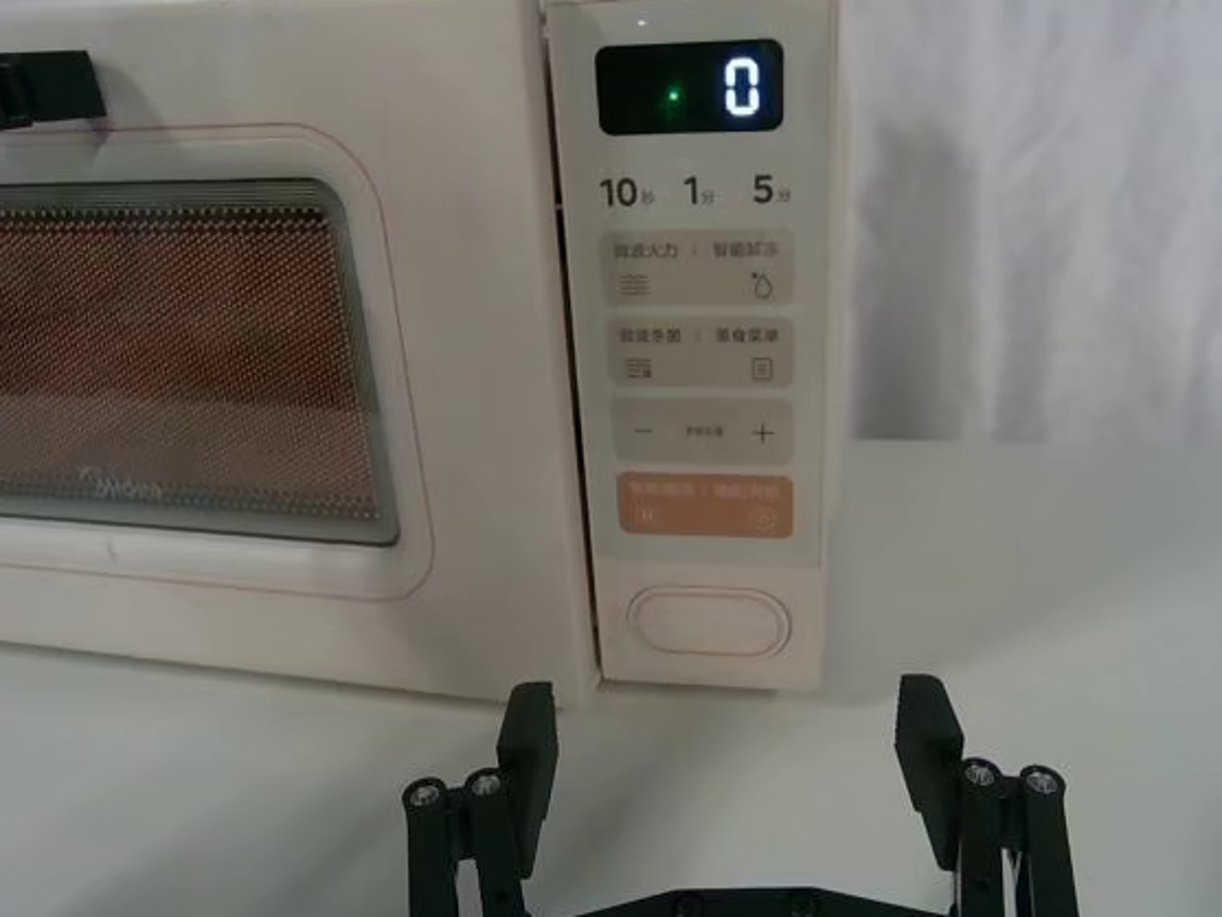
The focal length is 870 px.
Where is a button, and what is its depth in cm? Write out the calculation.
Position in the image: (709, 617)
Edge pixels: (628, 618), (790, 624)
Size in the image = √((790 - 628)² + (624 - 618)²) = 162 px
True size ≈ 5.8 cm
Depth = focal length × true size / size in the image = 870 × 5.8 / 162 = 31.1 cm
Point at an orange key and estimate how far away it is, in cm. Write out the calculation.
Position in the image: (705, 503)
Edge pixels: (617, 503), (790, 507)
Size in the image = √((790 - 617)² + (507 - 503)²) = 173 px
True size ≈ 5.8 cm
Depth = focal length × true size / size in the image = 870 × 5.8 / 173 = 29.2 cm
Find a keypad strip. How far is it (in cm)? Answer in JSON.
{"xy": [692, 325], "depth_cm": 26.8}
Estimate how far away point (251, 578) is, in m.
0.332
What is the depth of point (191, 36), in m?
0.255
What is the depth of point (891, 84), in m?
0.578
